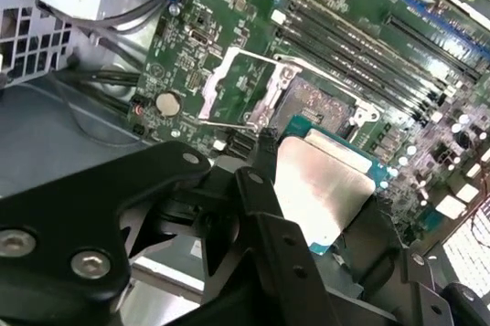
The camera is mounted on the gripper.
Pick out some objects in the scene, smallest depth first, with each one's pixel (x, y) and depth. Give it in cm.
- black memory slot: [292, 36]; 28.2 cm
- black memory slot: [319, 36]; 28.2 cm
- black memory slot: [354, 38]; 28.3 cm
- black cable: [156, 11]; 29.0 cm
- black memory slot: [464, 69]; 29.2 cm
- black memory slot: [402, 85]; 29.9 cm
- black cable: [104, 42]; 30.7 cm
- black cable: [119, 78]; 31.9 cm
- black cable: [120, 107]; 33.5 cm

